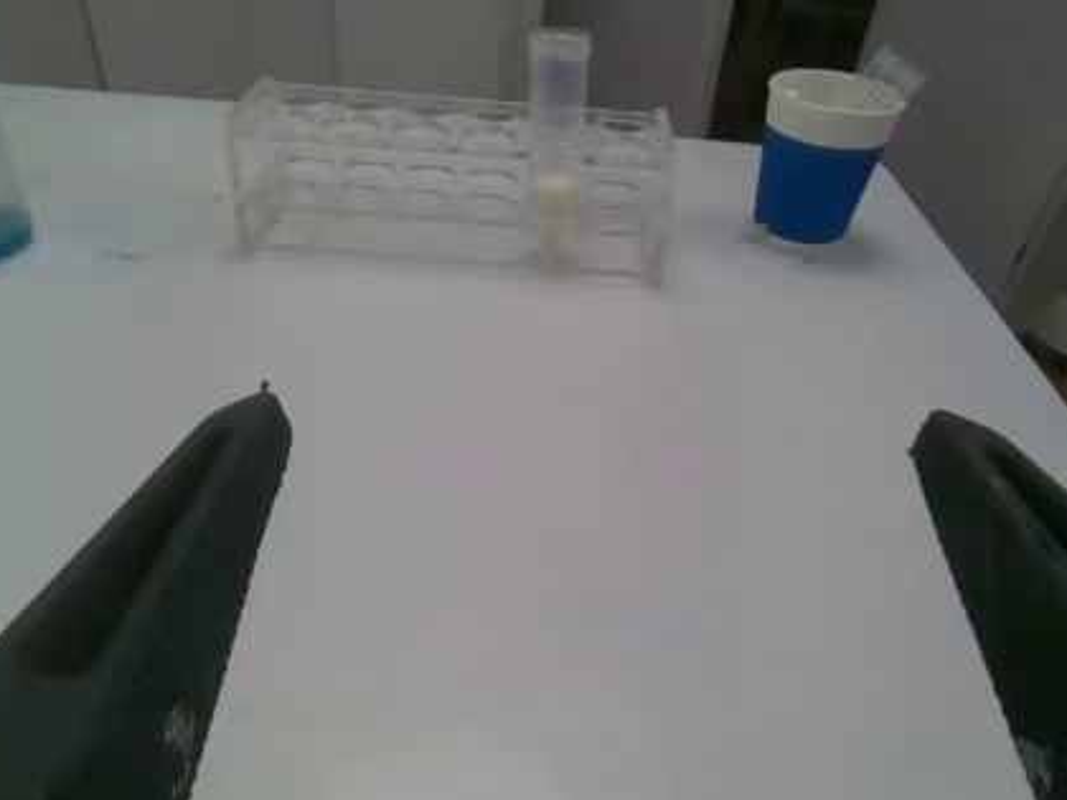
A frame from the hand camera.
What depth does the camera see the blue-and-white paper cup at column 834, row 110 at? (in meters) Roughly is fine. The depth is 0.45 m.
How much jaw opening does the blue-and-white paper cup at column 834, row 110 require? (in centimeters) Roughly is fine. I'd put it at 6 cm.
